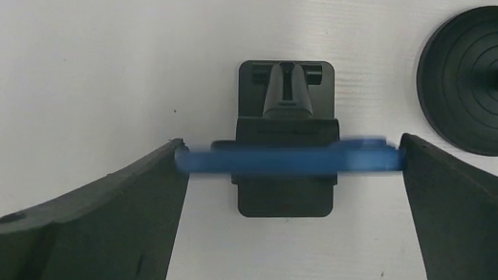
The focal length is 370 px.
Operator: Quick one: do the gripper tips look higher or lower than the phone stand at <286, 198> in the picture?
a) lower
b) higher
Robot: b
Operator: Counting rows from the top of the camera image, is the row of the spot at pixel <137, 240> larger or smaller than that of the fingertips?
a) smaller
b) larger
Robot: b
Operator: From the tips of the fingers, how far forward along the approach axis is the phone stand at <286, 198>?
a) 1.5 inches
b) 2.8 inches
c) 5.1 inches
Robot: a
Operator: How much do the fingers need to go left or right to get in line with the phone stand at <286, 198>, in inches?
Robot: 0.3 inches left
